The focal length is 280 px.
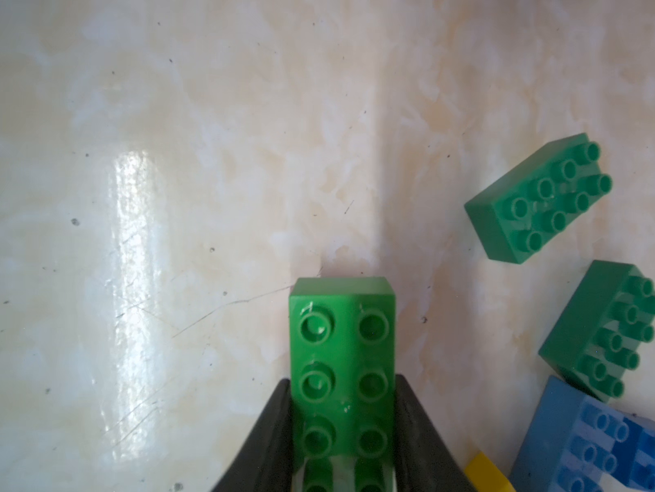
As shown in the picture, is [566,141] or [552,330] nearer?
[566,141]

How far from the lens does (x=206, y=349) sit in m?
0.117

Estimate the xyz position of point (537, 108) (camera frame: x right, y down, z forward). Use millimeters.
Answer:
(115, -70, 142)

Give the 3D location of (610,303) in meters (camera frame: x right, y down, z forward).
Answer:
(0.149, 0.028, 0.135)

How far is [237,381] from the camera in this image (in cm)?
12.0

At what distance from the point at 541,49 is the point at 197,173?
0.607 ft

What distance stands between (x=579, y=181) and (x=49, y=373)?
237 mm

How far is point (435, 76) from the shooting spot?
0.129m

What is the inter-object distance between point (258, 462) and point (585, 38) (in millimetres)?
240

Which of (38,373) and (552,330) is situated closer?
(38,373)

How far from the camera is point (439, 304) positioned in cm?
13.7

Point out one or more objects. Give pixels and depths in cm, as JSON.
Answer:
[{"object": "pale blue brick", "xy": [568, 427], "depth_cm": 13.5}, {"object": "darker green oblong brick", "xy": [539, 199], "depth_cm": 11.9}]

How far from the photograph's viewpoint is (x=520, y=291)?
14.6cm

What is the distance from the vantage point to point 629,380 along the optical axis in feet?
0.546

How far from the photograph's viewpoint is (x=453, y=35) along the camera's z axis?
0.427 ft

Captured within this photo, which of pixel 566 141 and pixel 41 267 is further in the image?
pixel 566 141

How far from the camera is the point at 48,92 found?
103 millimetres

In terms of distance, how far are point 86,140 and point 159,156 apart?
2.4cm
